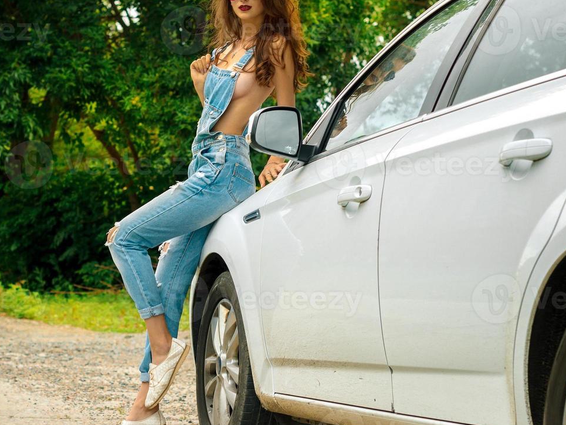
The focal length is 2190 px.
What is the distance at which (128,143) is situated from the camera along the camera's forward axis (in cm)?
4096

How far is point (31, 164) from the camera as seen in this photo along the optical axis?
39075 mm

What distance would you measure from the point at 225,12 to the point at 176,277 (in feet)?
4.47

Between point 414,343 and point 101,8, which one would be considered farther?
point 101,8

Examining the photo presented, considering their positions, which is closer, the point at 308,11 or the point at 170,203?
the point at 170,203

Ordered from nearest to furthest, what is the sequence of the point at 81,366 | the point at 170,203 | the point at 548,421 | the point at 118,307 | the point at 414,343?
the point at 548,421 < the point at 414,343 < the point at 170,203 < the point at 81,366 < the point at 118,307

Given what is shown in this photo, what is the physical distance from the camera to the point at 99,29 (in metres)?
36.6

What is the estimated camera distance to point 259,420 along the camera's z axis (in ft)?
31.1

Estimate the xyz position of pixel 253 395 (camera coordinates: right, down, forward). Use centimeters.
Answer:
(-13, 78, 936)

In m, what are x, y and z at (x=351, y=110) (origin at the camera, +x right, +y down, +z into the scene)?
(0.27, -0.41, 8.73)

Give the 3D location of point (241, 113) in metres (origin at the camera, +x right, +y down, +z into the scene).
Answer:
(-0.20, -0.47, 10.44)

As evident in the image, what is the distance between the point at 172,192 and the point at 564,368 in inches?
210

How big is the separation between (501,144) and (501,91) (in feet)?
1.46

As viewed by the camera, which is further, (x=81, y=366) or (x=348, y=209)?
(x=81, y=366)

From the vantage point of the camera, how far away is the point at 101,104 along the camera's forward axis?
126 ft

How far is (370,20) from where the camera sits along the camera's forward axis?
132 ft

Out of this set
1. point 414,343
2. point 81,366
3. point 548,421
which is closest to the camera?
point 548,421

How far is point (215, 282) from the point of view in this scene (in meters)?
10.4

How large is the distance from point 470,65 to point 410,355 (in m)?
0.94

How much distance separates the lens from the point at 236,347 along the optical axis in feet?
32.2

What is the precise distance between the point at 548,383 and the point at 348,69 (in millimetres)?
32596

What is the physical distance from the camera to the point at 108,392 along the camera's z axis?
15374mm

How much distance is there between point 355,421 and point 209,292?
295cm
